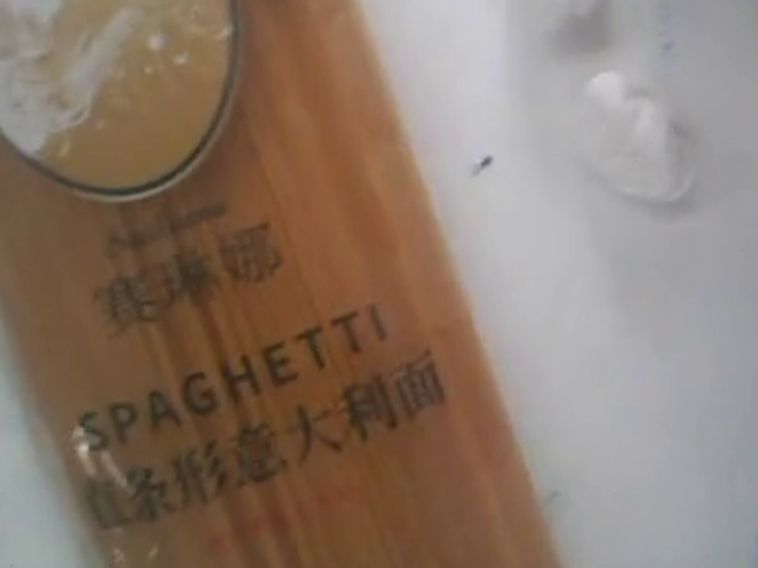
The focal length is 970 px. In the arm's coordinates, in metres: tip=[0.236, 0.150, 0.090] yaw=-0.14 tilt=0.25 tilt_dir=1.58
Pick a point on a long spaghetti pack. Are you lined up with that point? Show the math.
Long spaghetti pack: pixel (271, 397)
Spot straight below the gripper: (390, 376)
Offset right in the image ≈ -0.021 m
Offset up in the image ≈ -0.004 m
Image right, in the arm's axes = (cos(yaw), sin(yaw)) = (cos(-0.14), sin(-0.14)) = (0.990, -0.140)
Image up, in the arm's axes = (-sin(yaw), cos(yaw)) = (0.140, 0.990)
Move = offset right × image right + offset up × image up = -0.021 × (0.990, -0.140) + (-0.004) × (0.140, 0.990) = (-0.021, -0.001) m
Goal = tip + move = (0.236, 0.150) + (-0.021, -0.001) = (0.215, 0.149) m
Distance to move = √((-0.021)² + (-0.001)²) = 0.021 m
Lined up (within 0.02 m)? 0.021 ≥ 0.02, so no
